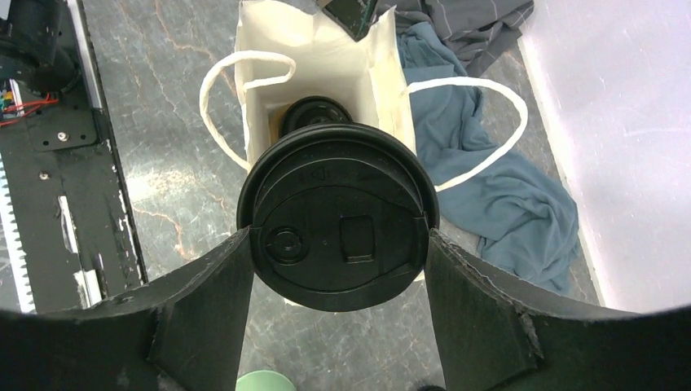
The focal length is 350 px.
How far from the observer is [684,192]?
0.507 metres

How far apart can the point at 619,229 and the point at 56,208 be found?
0.846m

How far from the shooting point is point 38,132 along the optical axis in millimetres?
428

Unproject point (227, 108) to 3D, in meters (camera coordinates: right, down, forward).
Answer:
(-0.167, -0.127, 0.505)

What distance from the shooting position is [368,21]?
0.284m

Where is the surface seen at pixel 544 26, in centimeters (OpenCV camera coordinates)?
(36.8, -31.2, 63.9)

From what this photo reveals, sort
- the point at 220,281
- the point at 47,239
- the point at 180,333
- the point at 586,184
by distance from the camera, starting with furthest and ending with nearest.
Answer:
the point at 586,184 → the point at 47,239 → the point at 220,281 → the point at 180,333

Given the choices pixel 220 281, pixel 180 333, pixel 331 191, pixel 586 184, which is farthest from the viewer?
pixel 586 184

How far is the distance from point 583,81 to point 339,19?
1.740 ft

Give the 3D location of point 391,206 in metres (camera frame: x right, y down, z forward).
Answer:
(0.019, 0.004, 0.141)

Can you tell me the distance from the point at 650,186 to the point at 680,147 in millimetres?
71

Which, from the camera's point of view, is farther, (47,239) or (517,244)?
(517,244)

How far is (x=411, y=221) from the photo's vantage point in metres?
0.142

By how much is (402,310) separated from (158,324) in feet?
1.655

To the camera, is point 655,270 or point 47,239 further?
point 655,270

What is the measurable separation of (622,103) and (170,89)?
68.6cm

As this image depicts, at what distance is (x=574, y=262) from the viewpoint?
63.7 cm

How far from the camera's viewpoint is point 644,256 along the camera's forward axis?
0.575 metres

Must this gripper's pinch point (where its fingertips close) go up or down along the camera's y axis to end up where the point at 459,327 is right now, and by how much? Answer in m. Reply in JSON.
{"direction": "down", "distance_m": 0.021}

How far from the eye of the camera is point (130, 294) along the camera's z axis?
8.1 cm

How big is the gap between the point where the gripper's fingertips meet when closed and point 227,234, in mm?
370

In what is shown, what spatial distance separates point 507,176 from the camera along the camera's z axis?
22.37 inches

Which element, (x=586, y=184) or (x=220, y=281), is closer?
(x=220, y=281)

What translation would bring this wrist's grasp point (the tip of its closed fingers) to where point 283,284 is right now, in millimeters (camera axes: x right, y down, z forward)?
(-24, 21, 1)

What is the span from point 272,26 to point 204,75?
10.10 inches

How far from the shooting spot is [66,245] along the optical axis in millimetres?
426

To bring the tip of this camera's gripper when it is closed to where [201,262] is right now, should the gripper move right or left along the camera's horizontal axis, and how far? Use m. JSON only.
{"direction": "left", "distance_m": 0.040}
